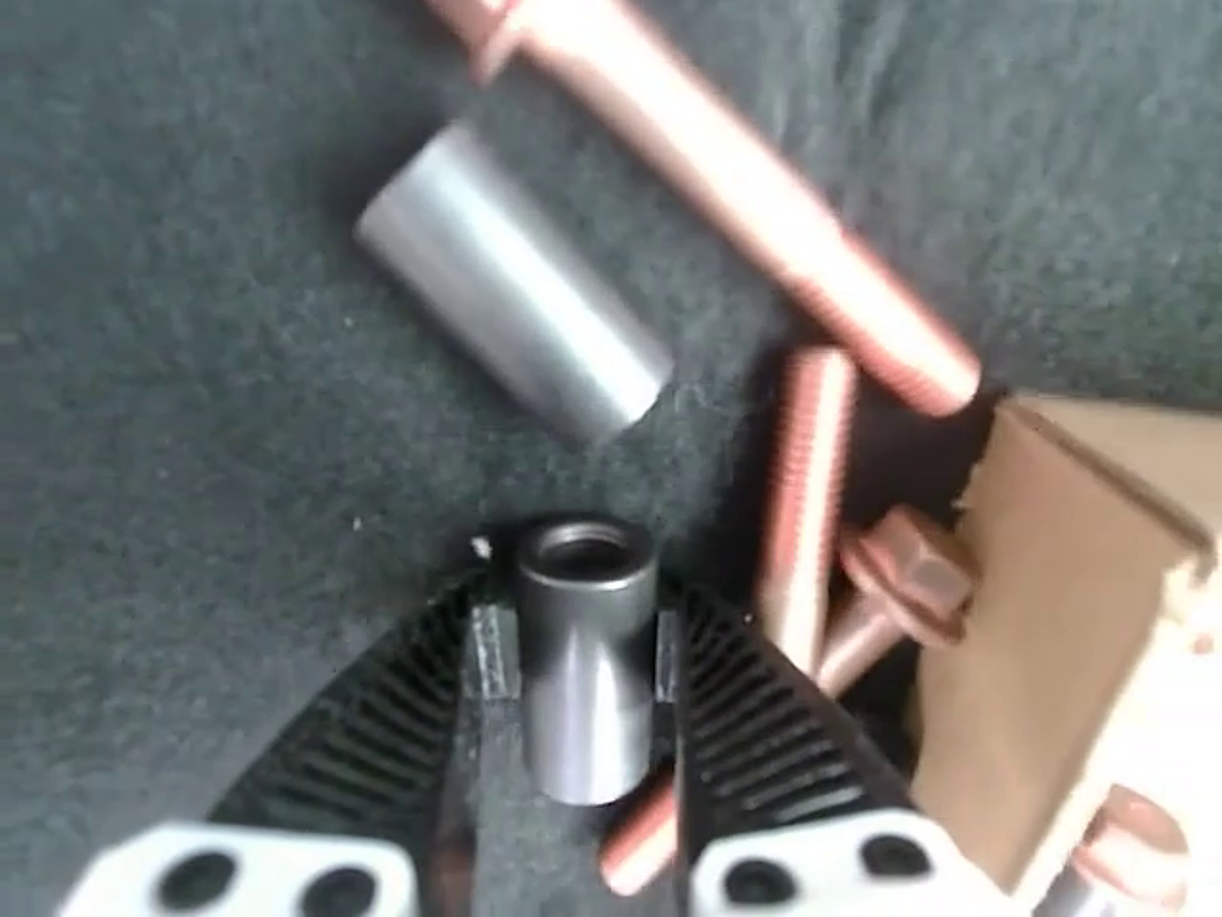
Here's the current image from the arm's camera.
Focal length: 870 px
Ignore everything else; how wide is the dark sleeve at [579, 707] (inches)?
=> 0.7
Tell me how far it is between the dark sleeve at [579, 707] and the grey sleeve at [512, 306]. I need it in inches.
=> 2.1
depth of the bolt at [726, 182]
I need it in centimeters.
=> 10.9
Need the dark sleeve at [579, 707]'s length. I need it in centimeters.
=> 4.0
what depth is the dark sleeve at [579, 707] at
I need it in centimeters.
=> 11.7
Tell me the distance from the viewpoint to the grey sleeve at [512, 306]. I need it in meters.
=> 0.103
